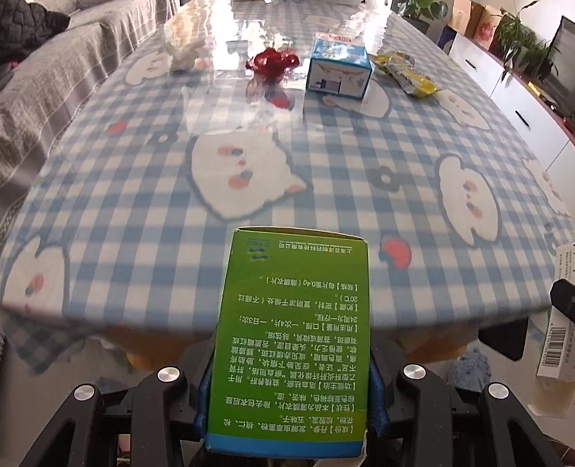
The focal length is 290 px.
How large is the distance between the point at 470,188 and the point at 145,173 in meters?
0.29

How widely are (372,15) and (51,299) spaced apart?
0.88m

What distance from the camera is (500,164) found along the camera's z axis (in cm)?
26.8

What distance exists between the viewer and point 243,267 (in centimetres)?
9.2

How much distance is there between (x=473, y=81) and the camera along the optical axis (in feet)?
1.36

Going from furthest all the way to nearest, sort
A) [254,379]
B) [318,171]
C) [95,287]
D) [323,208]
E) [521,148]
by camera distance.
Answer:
[521,148] > [318,171] > [323,208] > [95,287] > [254,379]

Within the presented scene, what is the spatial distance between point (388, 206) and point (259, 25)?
0.46m

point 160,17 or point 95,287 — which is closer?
point 95,287

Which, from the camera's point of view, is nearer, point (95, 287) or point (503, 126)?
point (95, 287)

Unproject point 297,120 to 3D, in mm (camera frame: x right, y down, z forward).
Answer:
(9, -106, 262)

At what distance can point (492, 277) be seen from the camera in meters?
0.18

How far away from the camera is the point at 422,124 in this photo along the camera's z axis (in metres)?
0.29

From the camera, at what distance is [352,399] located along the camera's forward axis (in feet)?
0.24

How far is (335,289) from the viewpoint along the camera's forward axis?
90 millimetres

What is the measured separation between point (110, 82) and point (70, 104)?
28.80 inches

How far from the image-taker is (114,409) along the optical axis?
0.197 feet

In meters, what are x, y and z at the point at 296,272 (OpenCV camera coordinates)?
(0.003, 0.012, 0.092)

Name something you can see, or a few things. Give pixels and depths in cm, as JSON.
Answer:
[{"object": "green cardboard medicine box", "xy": [290, 340], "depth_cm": 8.1}]
